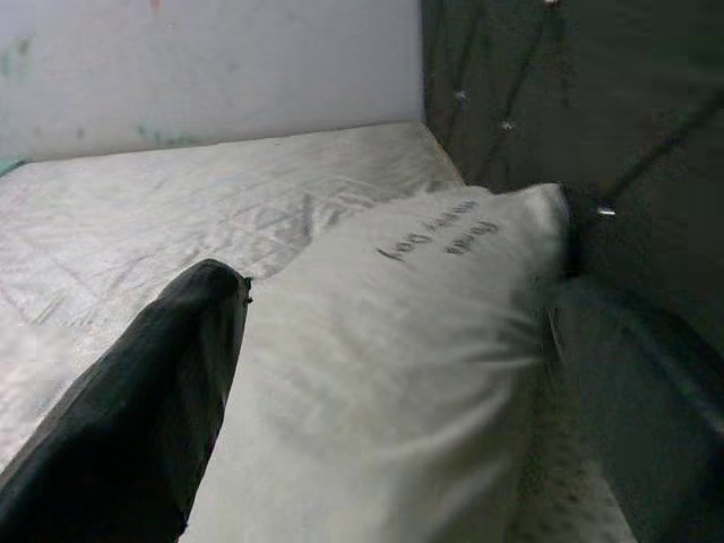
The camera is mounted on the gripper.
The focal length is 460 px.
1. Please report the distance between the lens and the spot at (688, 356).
0.067m
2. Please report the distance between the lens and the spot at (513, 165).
0.669m
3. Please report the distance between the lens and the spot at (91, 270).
0.803m
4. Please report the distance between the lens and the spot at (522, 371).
0.358m
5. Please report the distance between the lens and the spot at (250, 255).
0.796m
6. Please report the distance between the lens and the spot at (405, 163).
1.071m
